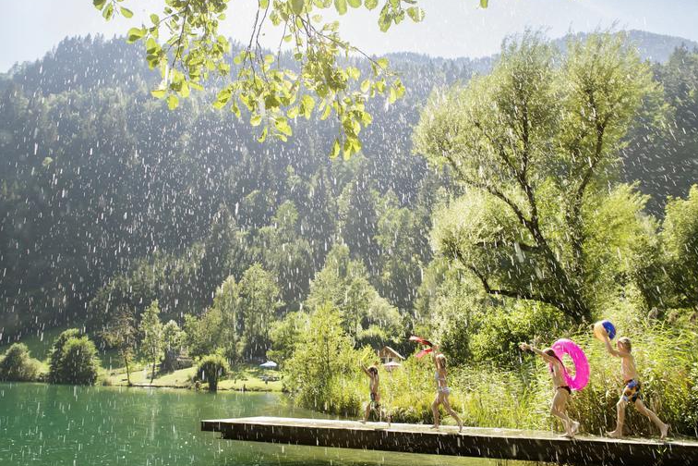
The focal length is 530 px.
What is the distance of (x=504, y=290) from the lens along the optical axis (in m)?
22.8

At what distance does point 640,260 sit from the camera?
114 feet

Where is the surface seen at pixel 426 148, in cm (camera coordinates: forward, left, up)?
(2438, -348, 380)

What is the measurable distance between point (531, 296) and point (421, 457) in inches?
382

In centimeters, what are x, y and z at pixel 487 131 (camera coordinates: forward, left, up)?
(2271, -583, 422)

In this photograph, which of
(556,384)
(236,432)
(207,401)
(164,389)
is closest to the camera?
(556,384)

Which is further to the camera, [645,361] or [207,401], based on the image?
[207,401]

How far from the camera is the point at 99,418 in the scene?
1131 inches

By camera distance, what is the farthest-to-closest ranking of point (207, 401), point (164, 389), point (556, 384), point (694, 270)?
1. point (164, 389)
2. point (207, 401)
3. point (694, 270)
4. point (556, 384)

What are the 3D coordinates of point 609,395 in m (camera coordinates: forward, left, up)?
(11.88, -5.85, -3.64)

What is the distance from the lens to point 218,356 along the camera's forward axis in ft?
233

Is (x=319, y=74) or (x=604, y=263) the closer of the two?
(x=319, y=74)

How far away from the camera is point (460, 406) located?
1659 centimetres

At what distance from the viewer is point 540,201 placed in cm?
2411

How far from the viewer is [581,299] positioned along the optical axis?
21.4 metres

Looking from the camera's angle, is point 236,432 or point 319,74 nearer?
point 319,74

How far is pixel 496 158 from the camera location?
2282 centimetres

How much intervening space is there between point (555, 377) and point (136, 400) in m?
42.3

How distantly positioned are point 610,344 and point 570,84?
15.1 m

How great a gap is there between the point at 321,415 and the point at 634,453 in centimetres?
1899

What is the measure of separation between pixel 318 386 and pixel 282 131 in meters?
26.9

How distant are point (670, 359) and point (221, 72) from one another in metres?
11.6

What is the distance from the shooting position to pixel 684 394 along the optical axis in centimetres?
1141
